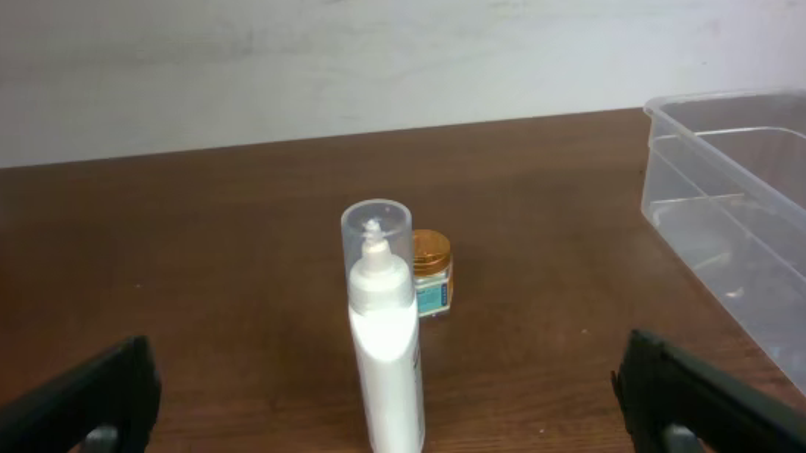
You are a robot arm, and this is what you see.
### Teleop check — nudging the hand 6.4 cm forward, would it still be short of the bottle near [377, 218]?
Yep

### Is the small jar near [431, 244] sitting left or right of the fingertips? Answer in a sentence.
I'm going with right.

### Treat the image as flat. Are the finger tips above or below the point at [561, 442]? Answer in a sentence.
The finger tips appear above the point at [561, 442] in the image.

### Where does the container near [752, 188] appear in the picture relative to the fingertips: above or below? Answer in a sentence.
The container near [752, 188] appears above the fingertips in the picture.

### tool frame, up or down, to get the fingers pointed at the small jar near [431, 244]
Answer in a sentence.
In the gripper frame, pointing straight at the small jar near [431, 244] requires the gripper to move down.

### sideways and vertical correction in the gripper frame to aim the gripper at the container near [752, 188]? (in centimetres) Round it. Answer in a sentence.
Move the gripper 21 cm right and 5 cm down.

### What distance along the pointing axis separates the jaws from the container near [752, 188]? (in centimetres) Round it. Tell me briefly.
Looks like 18 cm.

